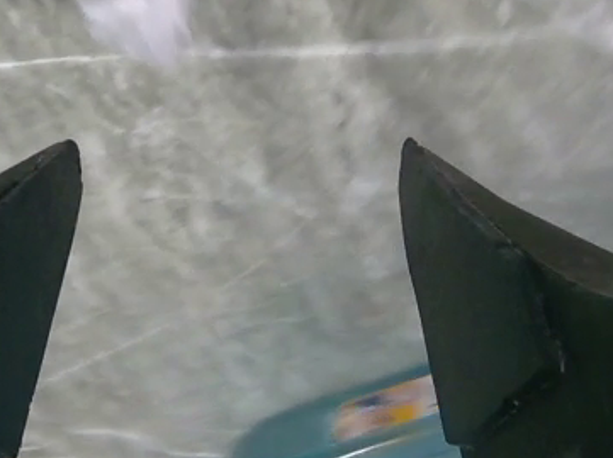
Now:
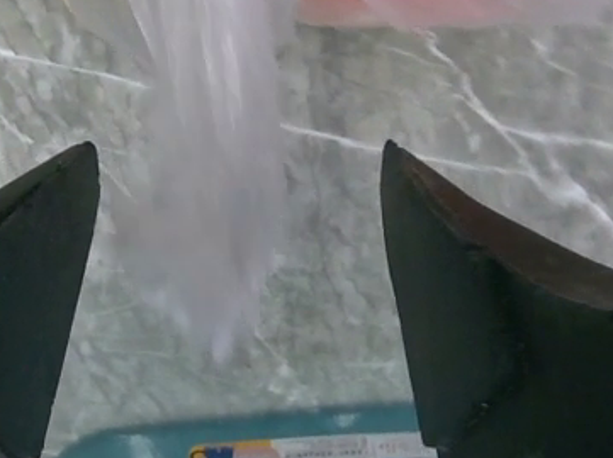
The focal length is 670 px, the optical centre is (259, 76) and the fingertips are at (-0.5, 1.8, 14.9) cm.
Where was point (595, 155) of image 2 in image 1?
out of view
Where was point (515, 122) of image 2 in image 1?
out of view
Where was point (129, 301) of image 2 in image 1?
[247, 267]
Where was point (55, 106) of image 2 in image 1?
[131, 93]
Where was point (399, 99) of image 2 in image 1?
out of view
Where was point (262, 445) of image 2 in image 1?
[409, 387]
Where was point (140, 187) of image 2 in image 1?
[220, 147]
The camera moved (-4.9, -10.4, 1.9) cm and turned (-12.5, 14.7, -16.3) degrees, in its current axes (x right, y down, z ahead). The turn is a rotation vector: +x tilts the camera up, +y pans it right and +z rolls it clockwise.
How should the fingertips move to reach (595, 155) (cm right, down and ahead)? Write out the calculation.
In image 1: out of view, so can't triangulate
Estimated depth ≈ 29.7 cm
Right of the camera = (x − centre x) × depth / focal length = (595 − 259) × 29.7 / 670 = 14.9 cm
Down from the camera = (y − centre y) × depth / focal length = (155 − 76) × 29.7 / 670 = 3.5 cm
From the fingertips = (right, down, depth) − fingertips = (14.9, 3.5, 29.7) − (-0.5, 1.8, 14.9) = (15.4, 1.7, 14.8) cm
Would closing now pinch that exact spot? no
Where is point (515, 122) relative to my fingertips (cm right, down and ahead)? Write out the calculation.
In image 1: out of view, so can't triangulate
Estimated depth ≈ 29.0 cm
Right of the camera = (x − centre x) × depth / focal length = (515 − 259) × 29.0 / 670 = 11.1 cm
Down from the camera = (y − centre y) × depth / focal length = (122 − 76) × 29.0 / 670 = 2.0 cm
From the fingertips = (right, down, depth) − fingertips = (11.1, 2.0, 29.0) − (-0.5, 1.8, 14.9) = (11.6, 0.2, 14.1) cm
Would closing now pinch that exact spot? no
